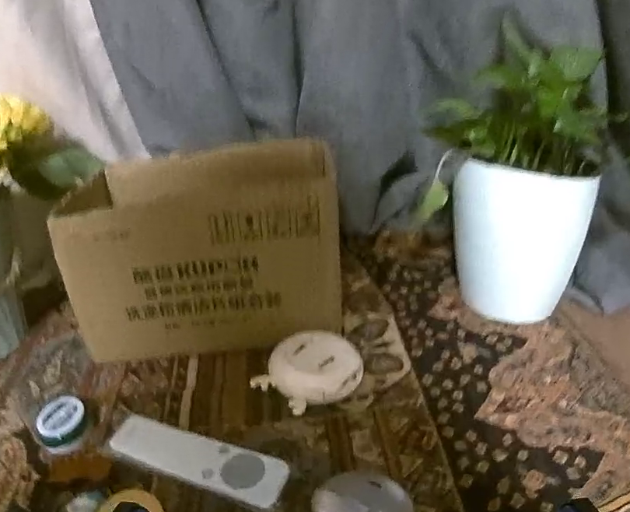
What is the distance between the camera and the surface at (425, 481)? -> ~28 cm
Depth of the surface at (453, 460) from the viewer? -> ~29 cm
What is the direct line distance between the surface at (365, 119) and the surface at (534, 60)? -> ~18 cm
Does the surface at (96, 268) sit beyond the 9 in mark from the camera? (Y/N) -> Y
